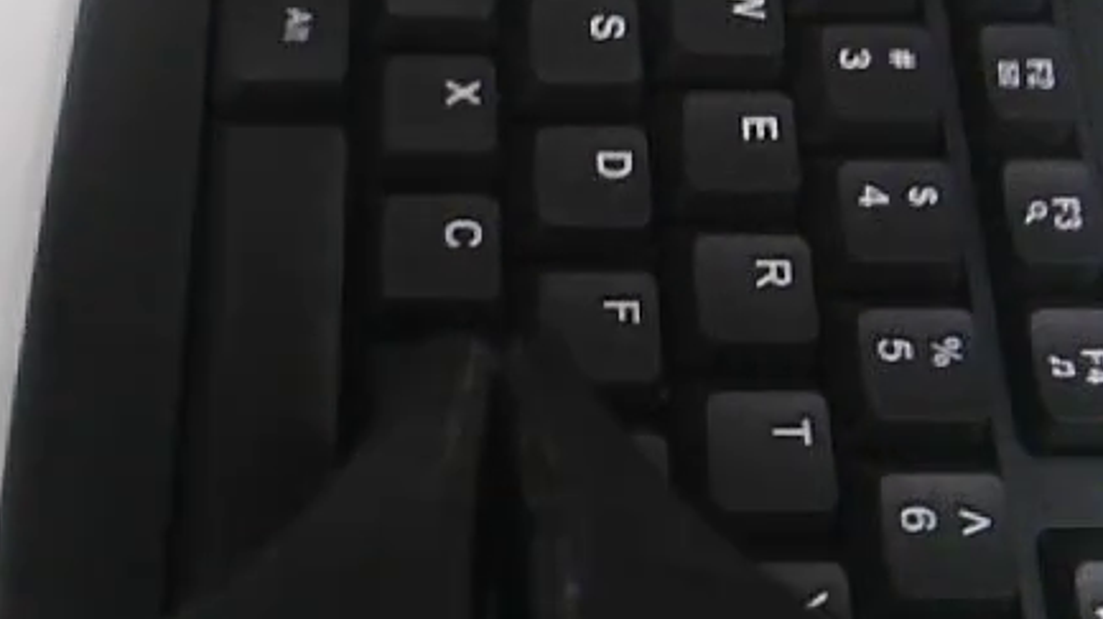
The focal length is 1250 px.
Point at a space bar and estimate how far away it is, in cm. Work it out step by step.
Location: (263, 368)
Opposite edges: (190, 360), (340, 371)
Size in the image = √((340 − 190)² + (371 − 360)²) = 150 px
Actual size ≈ 1.8 cm
Distance = focal length × actual size ÷ size in the image = 1250 × 1.8 ÷ 150 = 15.0 cm
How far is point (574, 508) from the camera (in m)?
0.083
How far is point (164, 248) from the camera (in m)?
0.153
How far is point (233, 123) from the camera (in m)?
0.158
